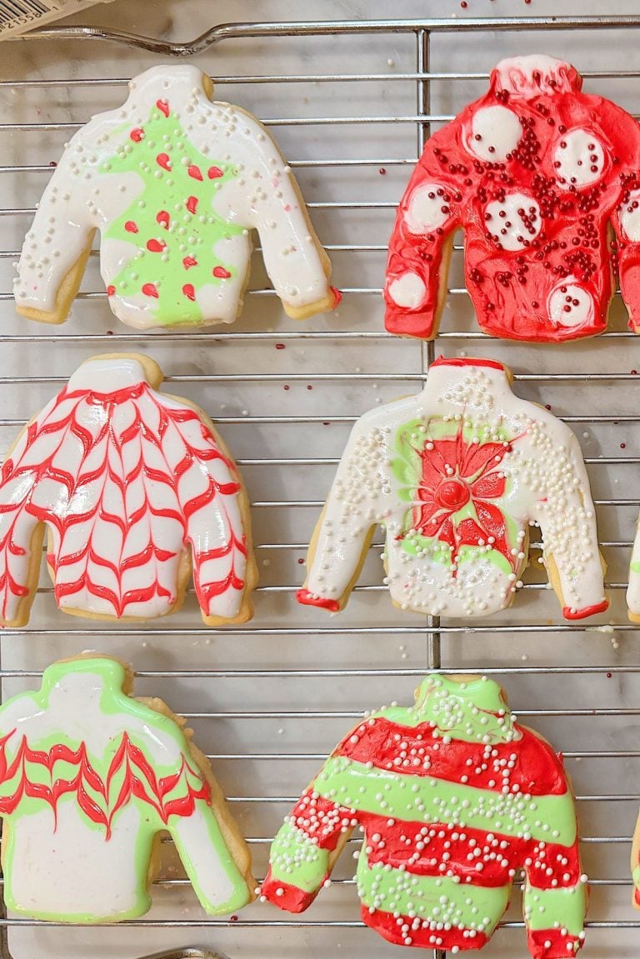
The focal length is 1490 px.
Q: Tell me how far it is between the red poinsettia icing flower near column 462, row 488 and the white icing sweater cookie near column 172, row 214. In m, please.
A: 0.12 metres
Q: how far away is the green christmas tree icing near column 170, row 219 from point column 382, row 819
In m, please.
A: 0.19 metres
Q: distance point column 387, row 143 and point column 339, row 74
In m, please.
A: 0.03 metres
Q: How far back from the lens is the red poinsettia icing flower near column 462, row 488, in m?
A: 0.45 metres
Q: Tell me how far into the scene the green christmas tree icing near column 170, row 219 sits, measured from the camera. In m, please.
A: 0.45 metres
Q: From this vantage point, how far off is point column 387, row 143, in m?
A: 0.47 metres
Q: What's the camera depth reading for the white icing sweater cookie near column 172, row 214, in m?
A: 0.45 metres
